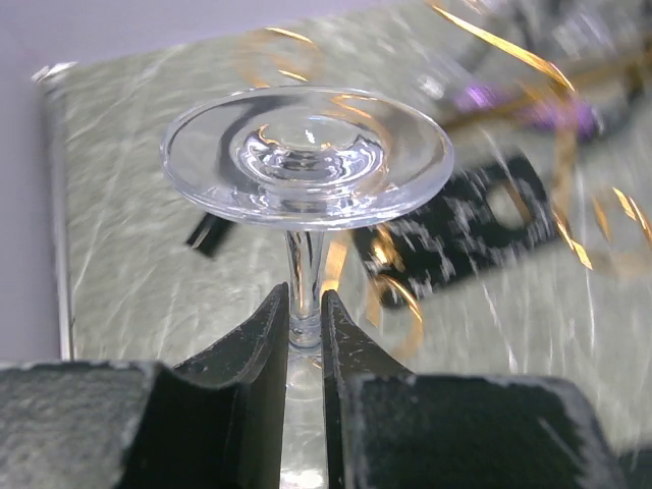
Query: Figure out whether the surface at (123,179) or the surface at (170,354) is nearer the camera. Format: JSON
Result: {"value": "surface at (170,354)"}
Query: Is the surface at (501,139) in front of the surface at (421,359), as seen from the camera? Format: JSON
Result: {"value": false}
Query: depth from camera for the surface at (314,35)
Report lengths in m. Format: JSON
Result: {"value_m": 0.630}
